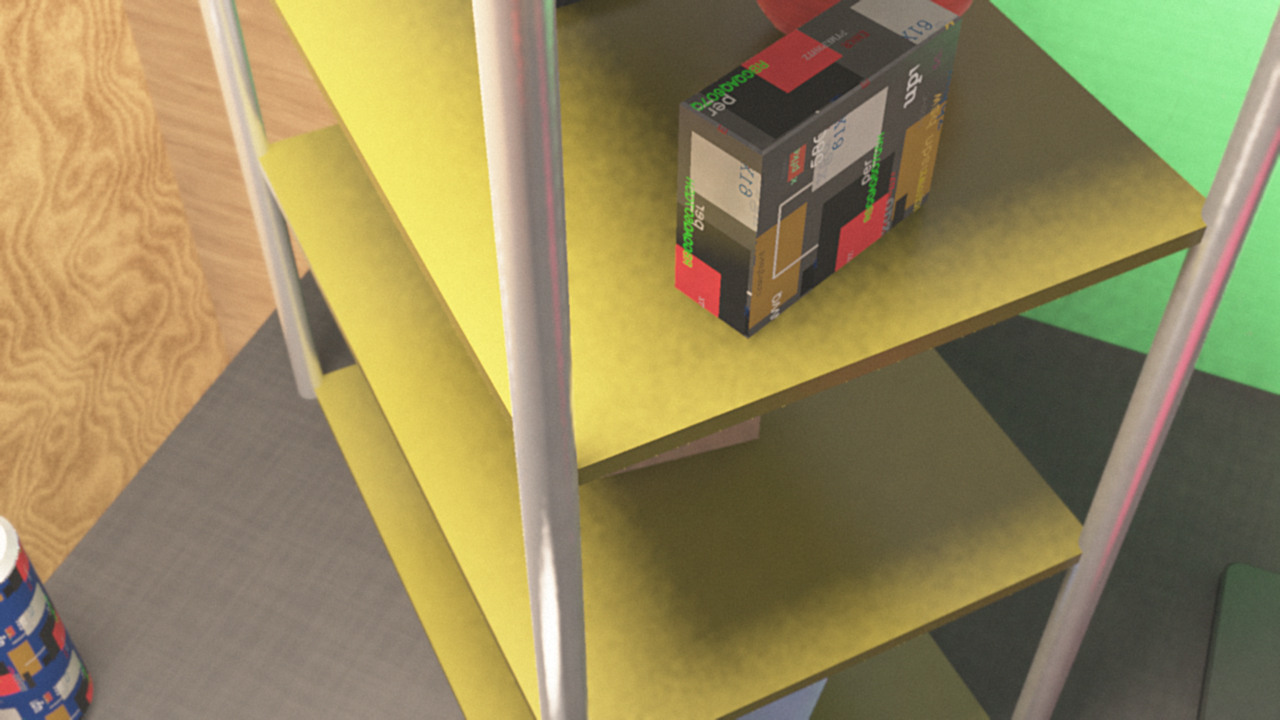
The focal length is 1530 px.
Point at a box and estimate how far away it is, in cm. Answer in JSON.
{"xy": [809, 154], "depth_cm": 40.8}
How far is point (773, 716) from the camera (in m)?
0.699
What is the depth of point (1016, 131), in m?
0.506
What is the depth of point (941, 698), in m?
0.765
